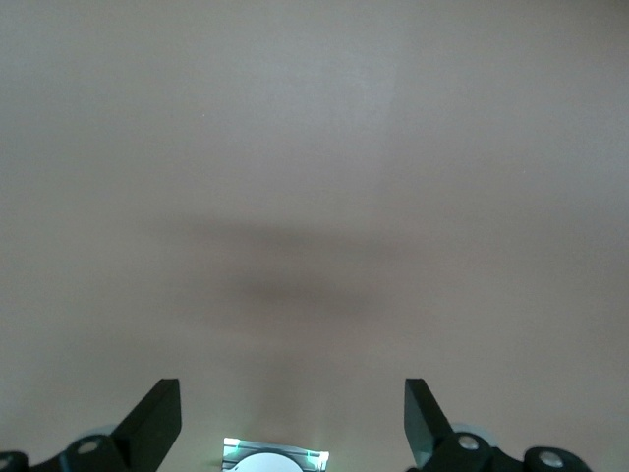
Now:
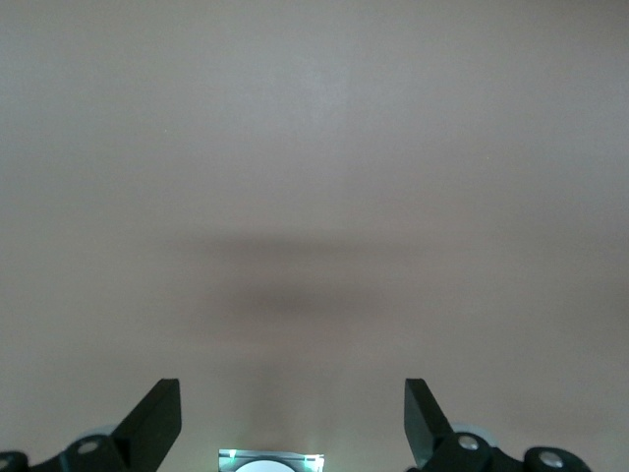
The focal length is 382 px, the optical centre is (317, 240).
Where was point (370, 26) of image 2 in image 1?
[421, 27]
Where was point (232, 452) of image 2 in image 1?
[237, 442]
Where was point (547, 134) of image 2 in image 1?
[585, 153]
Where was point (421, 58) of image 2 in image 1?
[468, 65]
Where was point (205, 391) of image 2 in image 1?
[216, 380]
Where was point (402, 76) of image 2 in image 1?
[448, 81]
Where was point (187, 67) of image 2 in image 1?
[231, 51]
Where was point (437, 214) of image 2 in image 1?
[467, 224]
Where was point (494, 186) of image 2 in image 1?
[526, 200]
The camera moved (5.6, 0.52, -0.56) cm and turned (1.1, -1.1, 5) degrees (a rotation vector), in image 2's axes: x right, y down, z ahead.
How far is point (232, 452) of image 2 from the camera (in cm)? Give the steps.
Same point in image 1: (237, 442)
Lens distortion: small
Without the rotation = (237, 442) rotated by (-1.1, 1.1, -5) degrees = (262, 457)
Parallax in x = 262 − 232 = 30 px
Pixels from centre = 262 − 317 = -55 px
Depth = (focal length × move right − pixels from centre × move ahead) ÷ parallax = (382 × 5.6 − (-55) × (-0.56)) ÷ 30 = (2139.2 − 30.8) ÷ 30 = 2108.4 ÷ 30 = 70.3 cm
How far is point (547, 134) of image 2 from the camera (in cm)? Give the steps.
Same point in image 1: (585, 153)
Lens distortion: small
Without the rotation = (585, 153) rotated by (-1.1, 1.1, -5) degrees = (586, 136)
Parallax in x = 586 − 547 = 39 px
Pixels from centre = 586 − 317 = 269 px
Depth = (focal length × move right − pixels from centre × move ahead) ÷ parallax = (382 × 5.6 − 269 × (-0.56)) ÷ 39 = (2139.2 − (-150.64)) ÷ 39 = 2289.84 ÷ 39 = 58.7 cm
